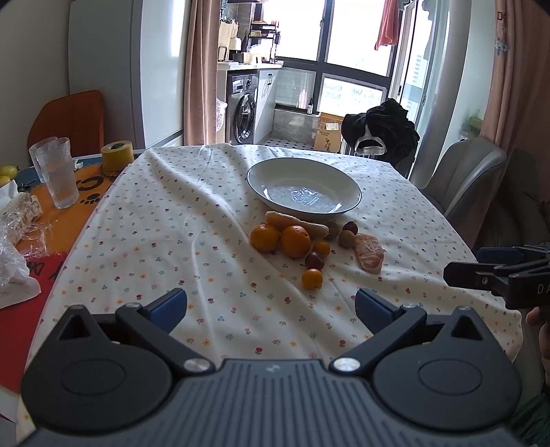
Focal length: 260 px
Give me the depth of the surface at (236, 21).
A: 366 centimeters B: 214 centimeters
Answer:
B
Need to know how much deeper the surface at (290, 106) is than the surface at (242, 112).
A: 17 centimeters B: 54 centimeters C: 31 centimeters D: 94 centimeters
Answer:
D
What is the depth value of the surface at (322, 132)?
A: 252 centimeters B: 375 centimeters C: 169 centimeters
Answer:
A
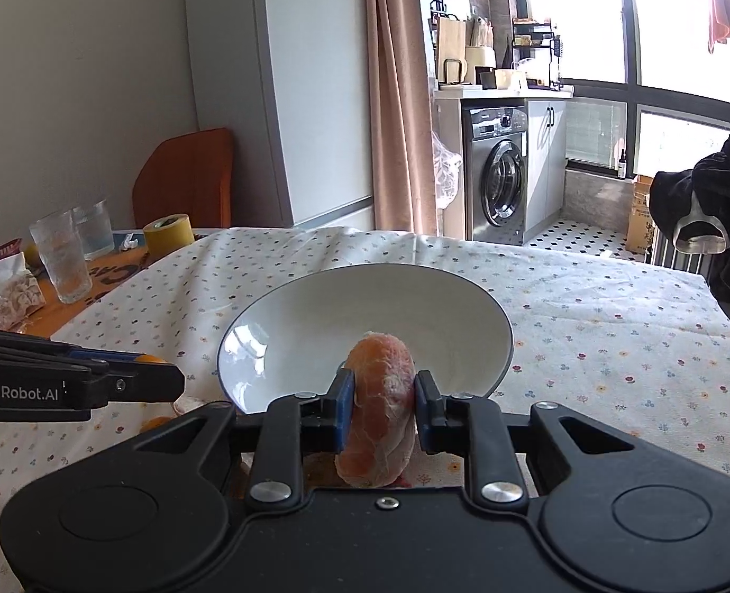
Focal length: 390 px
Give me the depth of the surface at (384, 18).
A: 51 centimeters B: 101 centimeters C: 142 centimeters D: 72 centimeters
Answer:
B
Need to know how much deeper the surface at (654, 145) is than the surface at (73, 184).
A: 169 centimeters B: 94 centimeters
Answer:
B
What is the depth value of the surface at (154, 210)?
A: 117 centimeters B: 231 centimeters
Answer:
A
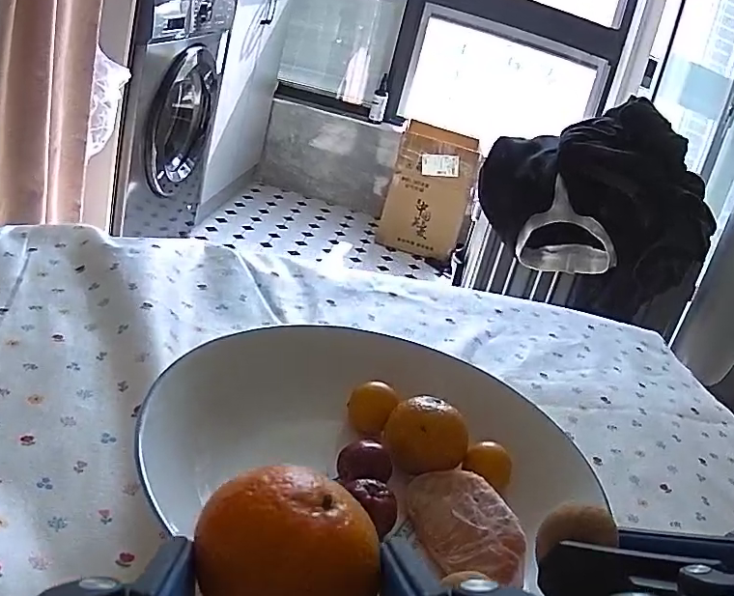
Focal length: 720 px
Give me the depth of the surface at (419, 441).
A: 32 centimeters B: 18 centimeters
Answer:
A
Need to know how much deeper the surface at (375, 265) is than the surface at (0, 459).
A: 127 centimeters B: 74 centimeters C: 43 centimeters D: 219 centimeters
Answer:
D
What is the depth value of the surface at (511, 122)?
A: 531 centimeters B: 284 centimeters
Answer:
B
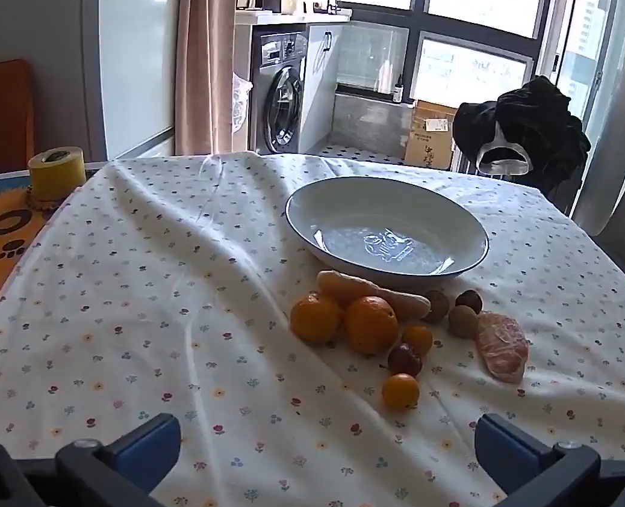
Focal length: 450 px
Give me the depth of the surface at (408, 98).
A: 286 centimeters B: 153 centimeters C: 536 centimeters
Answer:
A
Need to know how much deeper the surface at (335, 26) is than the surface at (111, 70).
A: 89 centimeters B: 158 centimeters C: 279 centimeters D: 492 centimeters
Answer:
B
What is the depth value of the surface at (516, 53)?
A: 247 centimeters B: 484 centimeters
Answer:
A
